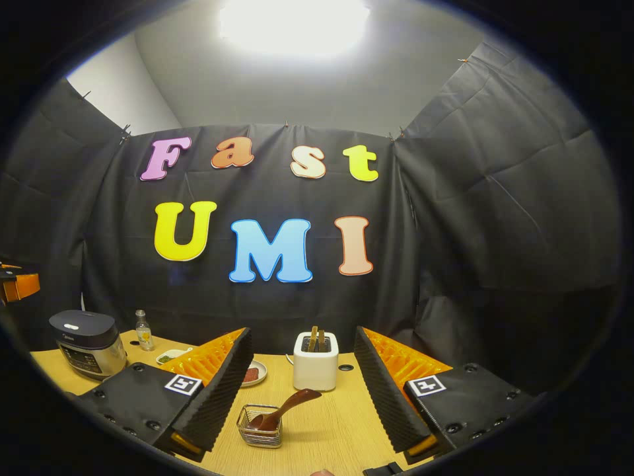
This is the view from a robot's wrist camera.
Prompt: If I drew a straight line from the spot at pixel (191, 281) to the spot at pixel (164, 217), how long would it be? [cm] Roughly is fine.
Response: Somewhere around 40 cm.

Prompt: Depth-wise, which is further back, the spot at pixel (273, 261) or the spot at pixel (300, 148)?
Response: That would be the spot at pixel (300, 148).

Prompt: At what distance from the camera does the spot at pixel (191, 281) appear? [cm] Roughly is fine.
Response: It's roughly 83 cm from the lens.

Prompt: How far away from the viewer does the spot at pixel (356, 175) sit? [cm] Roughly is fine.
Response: About 111 cm.

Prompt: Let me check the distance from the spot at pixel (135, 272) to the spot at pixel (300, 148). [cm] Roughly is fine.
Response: roughly 118 cm

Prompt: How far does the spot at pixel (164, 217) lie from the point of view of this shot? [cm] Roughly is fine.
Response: Roughly 85 cm.

